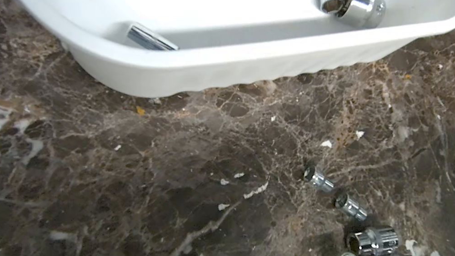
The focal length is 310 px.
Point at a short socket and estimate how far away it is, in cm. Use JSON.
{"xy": [363, 8], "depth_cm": 20.5}
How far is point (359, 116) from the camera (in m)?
0.220
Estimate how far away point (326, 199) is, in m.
0.195
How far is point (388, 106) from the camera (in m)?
0.232
